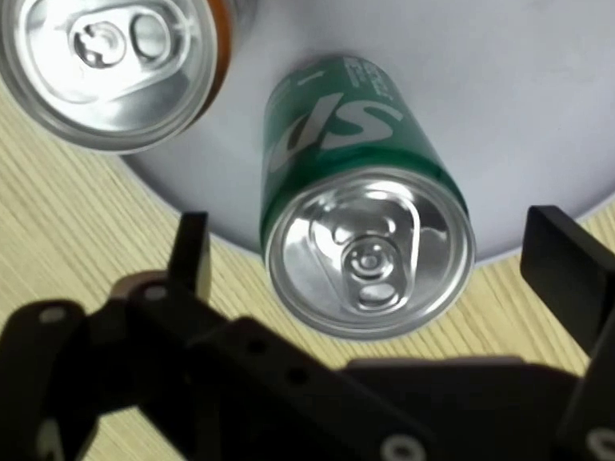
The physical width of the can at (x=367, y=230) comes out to 5.0 cm.
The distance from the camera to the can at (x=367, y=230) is 14.6 cm.
